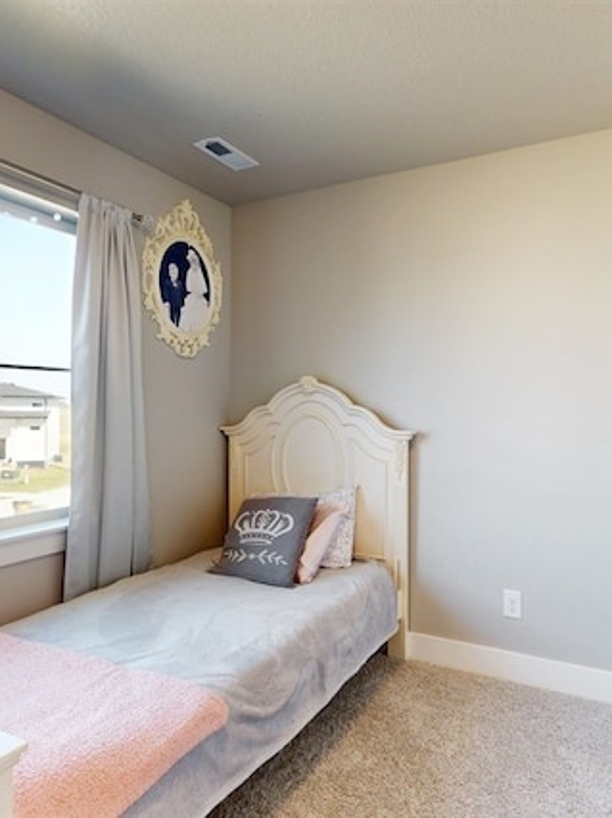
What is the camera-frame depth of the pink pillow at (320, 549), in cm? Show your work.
Opposite edges: (334, 508), (299, 583)
Actual size parallel to the image plane: about 36.1 cm
Size in the image = sqrt((334 - 299)^2 + (583 - 508)^2) = 83 px
Focal length: about 590 px
Depth = focal length * actual size / size in the image = 590 * 36.1 / 83 = 256.6 cm
